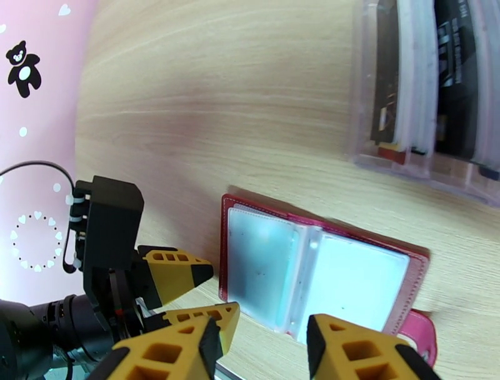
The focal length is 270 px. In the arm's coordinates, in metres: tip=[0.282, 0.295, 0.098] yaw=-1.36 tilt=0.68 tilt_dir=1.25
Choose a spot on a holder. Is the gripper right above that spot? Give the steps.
Holder: at (315, 275)
Spot straight below the gripper: (338, 257)
Offset right in the picture ≈ -0.014 m
Offset up in the picture ≈ -0.016 m
Picture right, in the arm's axes = (cos(yaw), sin(yaw)) = (cos(-1.36), sin(-1.36)) = (0.209, -0.978)
Picture up, in the arm's axes = (-sin(yaw), cos(yaw)) = (0.978, 0.209)
Move = offset right × picture right + offset up × picture up = -0.014 × (0.209, -0.978) + (-0.016) × (0.978, 0.209) = (-0.019, 0.010) m
Goal = tip + move = (0.282, 0.295) + (-0.019, 0.010) = (0.263, 0.305) m
Distance to move = √((-0.019)² + 0.010²) = 0.021 m
Lined up (within 0.02 m)? 0.021 ≥ 0.02, so no
